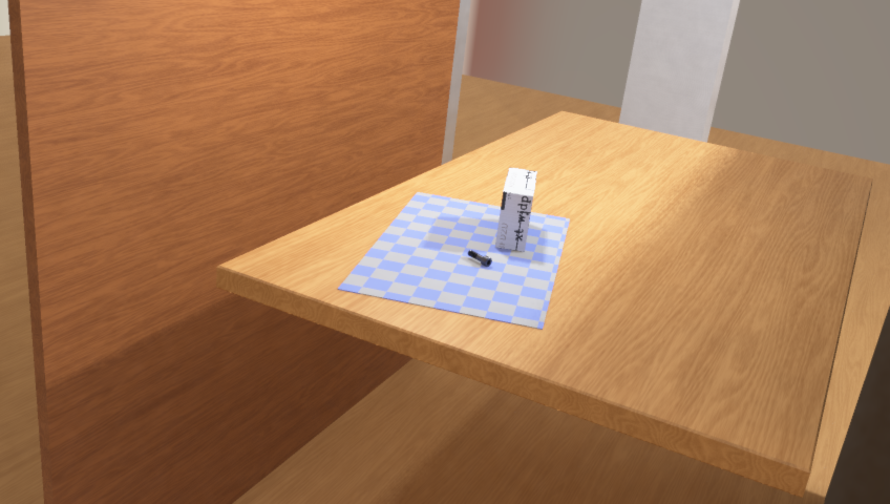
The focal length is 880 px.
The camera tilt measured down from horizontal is 22 degrees.
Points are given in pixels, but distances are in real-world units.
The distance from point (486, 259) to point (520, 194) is 0.100 m.
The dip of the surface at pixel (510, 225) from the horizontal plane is 90 degrees.
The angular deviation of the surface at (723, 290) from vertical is 90 degrees.
